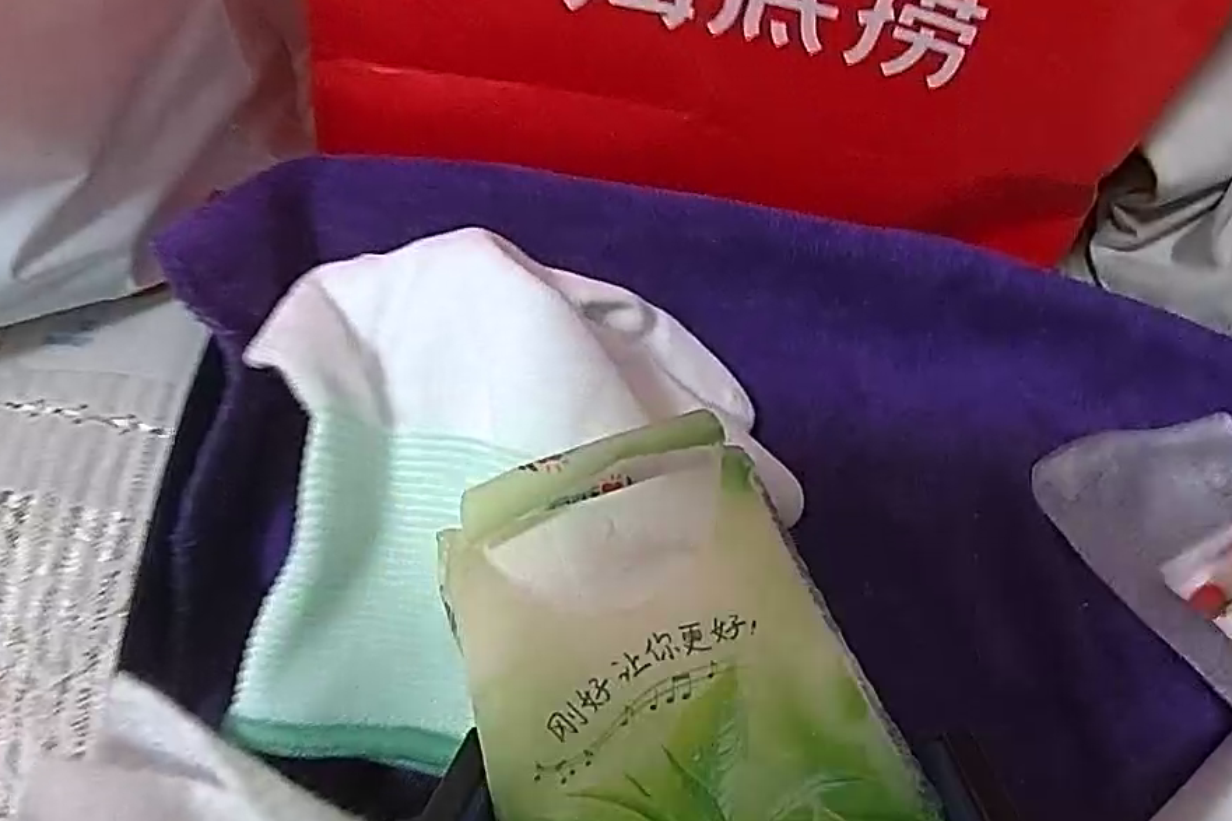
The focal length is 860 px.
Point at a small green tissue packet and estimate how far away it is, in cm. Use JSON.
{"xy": [706, 792], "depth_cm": 10.0}
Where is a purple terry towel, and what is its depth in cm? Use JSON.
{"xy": [909, 369], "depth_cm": 23.3}
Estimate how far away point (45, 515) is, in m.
0.156
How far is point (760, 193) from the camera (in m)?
0.216
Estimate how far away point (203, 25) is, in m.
0.159
